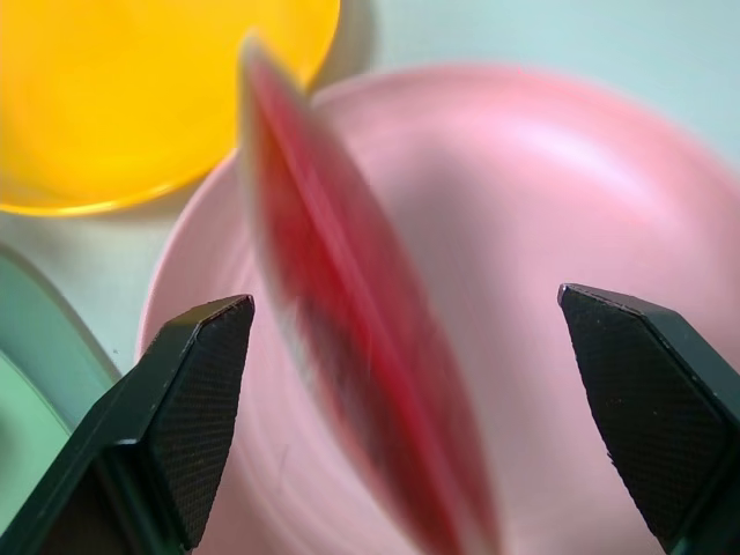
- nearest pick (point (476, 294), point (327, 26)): point (476, 294)
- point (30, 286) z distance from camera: 18.0 centimetres
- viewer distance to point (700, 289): 15.5 centimetres
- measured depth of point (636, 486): 7.6 centimetres
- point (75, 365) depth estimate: 16.5 centimetres
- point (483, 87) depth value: 18.6 centimetres
